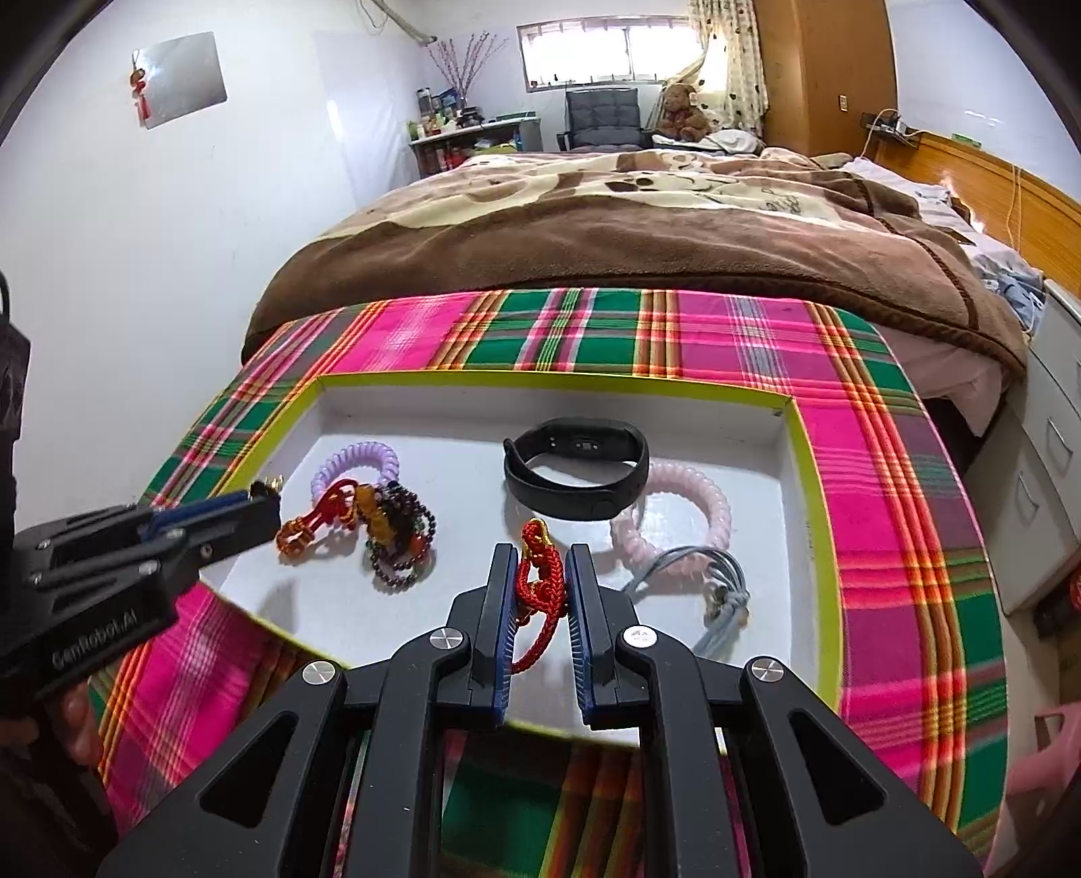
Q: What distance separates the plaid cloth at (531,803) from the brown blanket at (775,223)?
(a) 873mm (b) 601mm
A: a
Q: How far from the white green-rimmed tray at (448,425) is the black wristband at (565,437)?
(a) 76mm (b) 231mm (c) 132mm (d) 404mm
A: a
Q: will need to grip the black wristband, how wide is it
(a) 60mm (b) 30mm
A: a
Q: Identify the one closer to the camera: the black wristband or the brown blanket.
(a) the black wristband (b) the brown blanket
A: a
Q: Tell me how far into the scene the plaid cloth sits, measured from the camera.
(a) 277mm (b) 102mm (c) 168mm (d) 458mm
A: b
